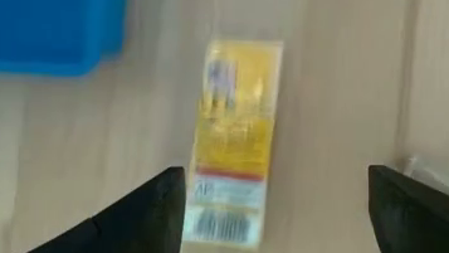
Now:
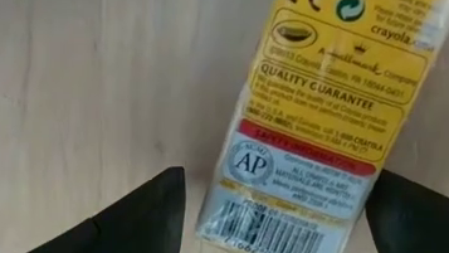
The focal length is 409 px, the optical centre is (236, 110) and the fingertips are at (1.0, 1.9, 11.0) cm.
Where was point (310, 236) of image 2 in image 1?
[241, 222]
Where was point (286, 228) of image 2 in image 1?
[228, 221]
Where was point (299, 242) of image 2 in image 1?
[237, 227]
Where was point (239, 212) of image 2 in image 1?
[202, 217]
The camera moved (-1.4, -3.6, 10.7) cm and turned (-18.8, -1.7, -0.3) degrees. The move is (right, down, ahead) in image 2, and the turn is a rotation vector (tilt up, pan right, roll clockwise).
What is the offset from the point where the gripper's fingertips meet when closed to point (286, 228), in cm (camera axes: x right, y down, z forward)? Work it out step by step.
In image 1: (228, 221)
Lens distortion: small
Without the rotation = (228, 221) rotated by (18.8, 1.7, 0.3) degrees = (240, 84)
Parallax in y = 84 − 228 = -144 px
Pixels from centre = 84 − 110 = -26 px
Depth = (focal length × move down − pixels from centre × move ahead) / parallax = (409 × (-3.6) − (-26) × 10.7) / (-144) = (-1472.4 − (-278.2)) / (-144) = -1194.2 / (-144) = 8.3 cm
Right of the camera = (x − centre x) × depth / focal length = (286 − 236) × 8.3 / 409 = 1.0 cm
Down from the camera = (y − centre y) × depth / focal length = (228 − 110) × 8.3 / 409 = 2.4 cm
From the fingertips = (right, down, depth) − fingertips = (1.0, 2.4, 8.3) − (1.0, 1.9, 11.0) = (0.0, 0.5, -2.7) cm
Between the fingers? maybe
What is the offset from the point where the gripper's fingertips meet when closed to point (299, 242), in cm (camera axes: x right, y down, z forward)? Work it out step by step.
In image 1: (237, 227)
Lens distortion: small
Without the rotation = (237, 227) rotated by (18.8, 1.7, 0.3) degrees = (249, 90)
Parallax in y = 90 − 242 = -152 px
Pixels from centre = 90 − 110 = -20 px
Depth = (focal length × move down − pixels from centre × move ahead) / parallax = (409 × (-3.6) − (-20) × 10.7) / (-152) = (-1472.4 − (-214)) / (-152) = -1258.4 / (-152) = 8.3 cm
Right of the camera = (x − centre x) × depth / focal length = (299 − 236) × 8.3 / 409 = 1.3 cm
Down from the camera = (y − centre y) × depth / focal length = (242 − 110) × 8.3 / 409 = 2.7 cm
From the fingertips = (right, down, depth) − fingertips = (1.3, 2.7, 8.3) − (1.0, 1.9, 11.0) = (0.3, 0.8, -2.7) cm
Between the fingers? maybe
